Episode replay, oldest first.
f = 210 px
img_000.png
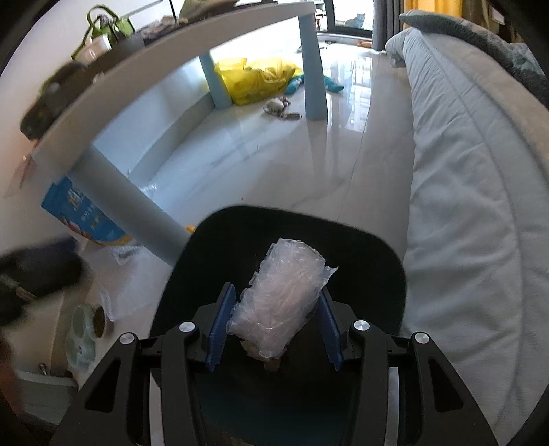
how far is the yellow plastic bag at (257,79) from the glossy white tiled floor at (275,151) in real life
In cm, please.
approx. 41.6 cm

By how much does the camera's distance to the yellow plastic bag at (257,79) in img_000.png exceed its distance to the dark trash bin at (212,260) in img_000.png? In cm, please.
approx. 49.1 cm

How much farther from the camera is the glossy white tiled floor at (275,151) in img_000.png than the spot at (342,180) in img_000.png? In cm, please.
approx. 9.7 cm

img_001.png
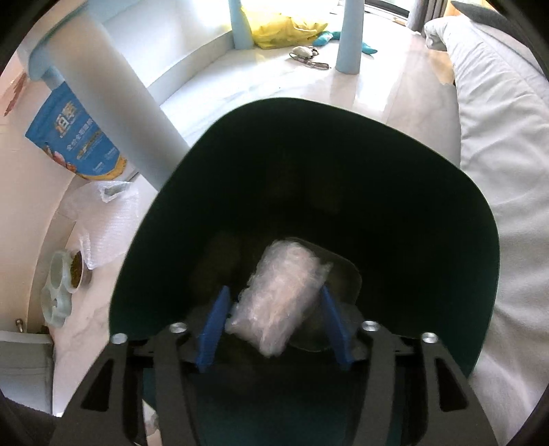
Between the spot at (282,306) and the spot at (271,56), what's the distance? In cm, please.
approx. 86.9 cm

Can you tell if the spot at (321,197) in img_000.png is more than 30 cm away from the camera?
yep

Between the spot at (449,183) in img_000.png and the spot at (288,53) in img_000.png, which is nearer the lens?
the spot at (449,183) in img_000.png

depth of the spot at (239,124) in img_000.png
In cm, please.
approx. 76.0 cm

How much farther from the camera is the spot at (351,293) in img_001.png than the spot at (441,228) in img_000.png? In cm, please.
18.3 cm

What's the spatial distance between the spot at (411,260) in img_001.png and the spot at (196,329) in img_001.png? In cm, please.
approx. 21.5 cm

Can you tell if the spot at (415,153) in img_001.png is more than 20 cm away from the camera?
nope

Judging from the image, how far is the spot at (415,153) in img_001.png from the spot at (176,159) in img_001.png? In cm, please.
approx. 21.9 cm

